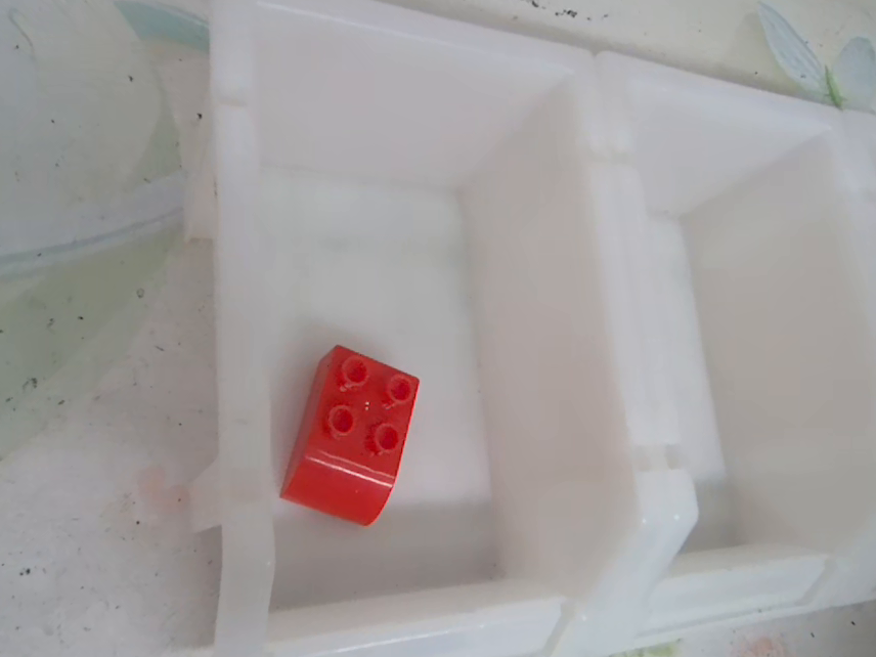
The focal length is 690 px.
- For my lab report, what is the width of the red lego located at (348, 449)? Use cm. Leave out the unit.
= 3.3
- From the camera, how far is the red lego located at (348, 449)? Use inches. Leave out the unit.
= 8.6
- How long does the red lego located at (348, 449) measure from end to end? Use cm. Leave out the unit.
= 4.8
